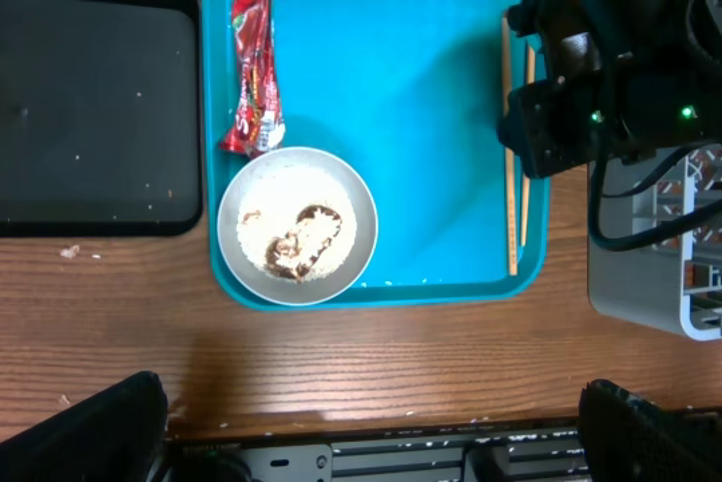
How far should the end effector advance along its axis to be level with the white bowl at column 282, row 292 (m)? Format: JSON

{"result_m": 0.227}

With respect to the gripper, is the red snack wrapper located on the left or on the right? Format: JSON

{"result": "left"}

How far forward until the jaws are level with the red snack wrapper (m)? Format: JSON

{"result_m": 0.269}

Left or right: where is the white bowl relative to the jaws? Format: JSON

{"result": "left"}

